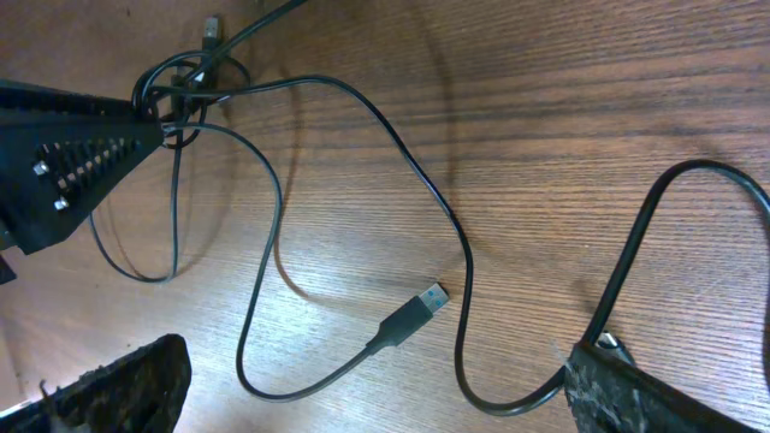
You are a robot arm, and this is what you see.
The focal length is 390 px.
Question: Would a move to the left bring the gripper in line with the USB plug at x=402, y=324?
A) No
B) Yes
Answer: A

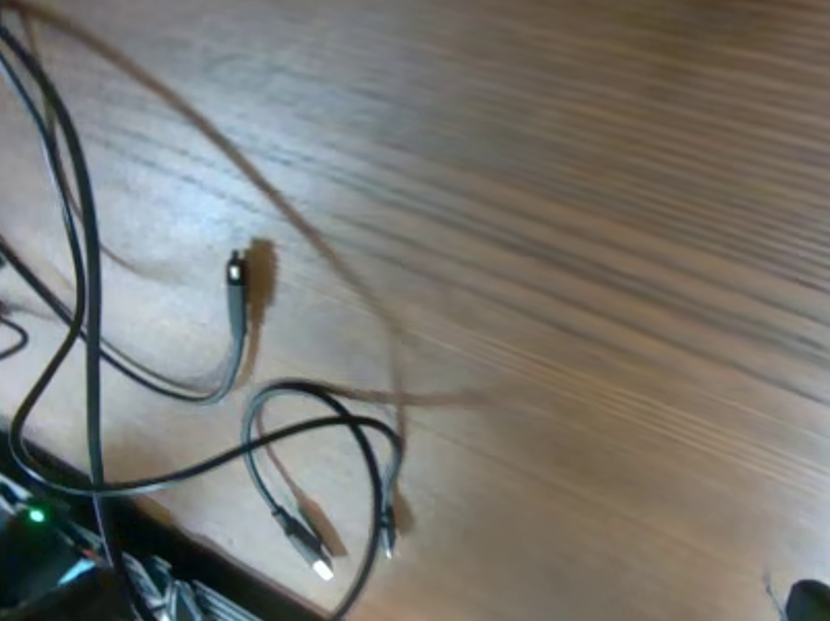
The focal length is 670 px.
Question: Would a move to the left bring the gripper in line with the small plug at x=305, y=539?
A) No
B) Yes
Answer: B

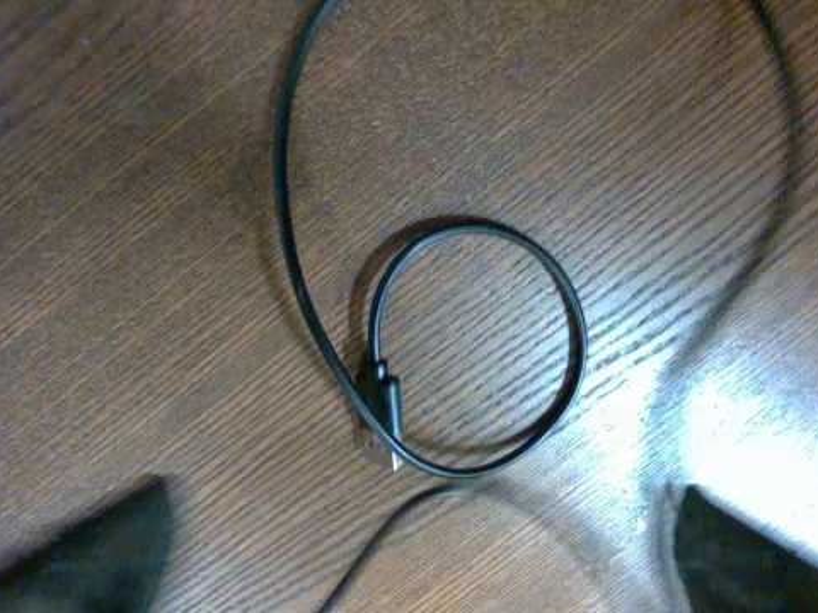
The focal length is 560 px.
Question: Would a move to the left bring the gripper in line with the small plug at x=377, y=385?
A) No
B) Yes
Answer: B

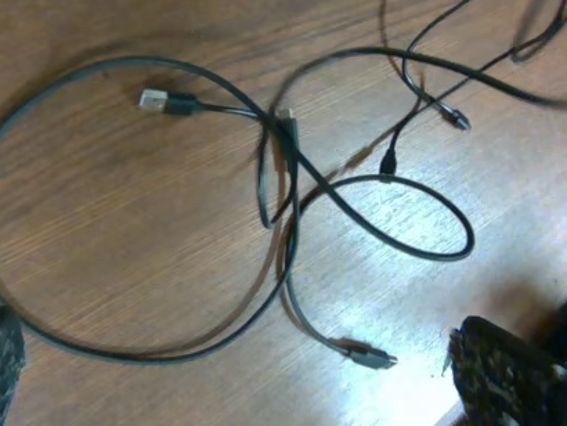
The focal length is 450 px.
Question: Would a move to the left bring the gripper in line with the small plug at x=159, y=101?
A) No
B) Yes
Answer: B

